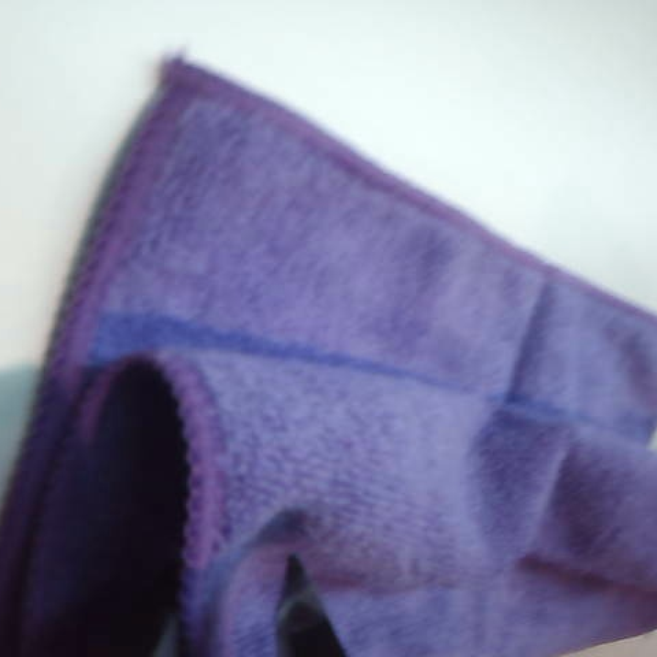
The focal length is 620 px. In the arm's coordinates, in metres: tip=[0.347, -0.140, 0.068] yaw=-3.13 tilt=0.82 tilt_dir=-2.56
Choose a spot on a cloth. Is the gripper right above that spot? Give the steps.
Cloth: at (307, 366)
Spot straight below the gripper: (228, 574)
Offset right in the picture ≈ 0.037 m
Offset up in the picture ≈ 0.027 m
Picture right, in the arm's axes = (cos(yaw), sin(yaw)) = (cos(-3.13), sin(-3.13)) = (-1.000, -0.012)
Picture up, in the arm's axes = (-sin(yaw), cos(yaw)) = (0.012, -1.000)
Move = offset right × picture right + offset up × picture up = 0.037 × (-1.000, -0.012) + 0.027 × (0.012, -1.000) = (-0.037, -0.027) m
Goal = tip + move = (0.347, -0.140) + (-0.037, -0.027) = (0.310, -0.167) m
Distance to move = √((-0.037)² + (-0.027)²) = 0.046 m
Lined up (within 0.02 m)? 0.046 ≥ 0.02, so no
